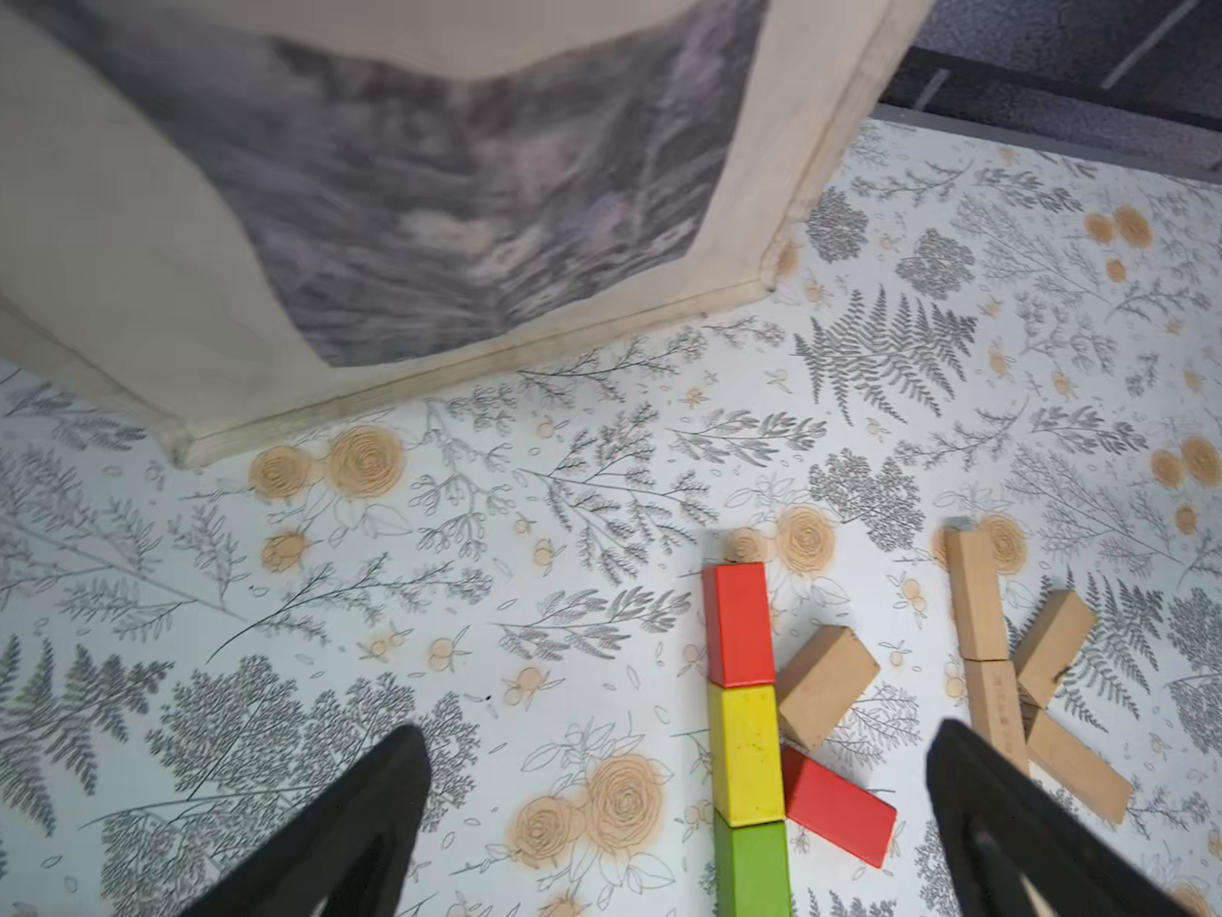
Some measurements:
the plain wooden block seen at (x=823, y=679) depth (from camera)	11.0 in
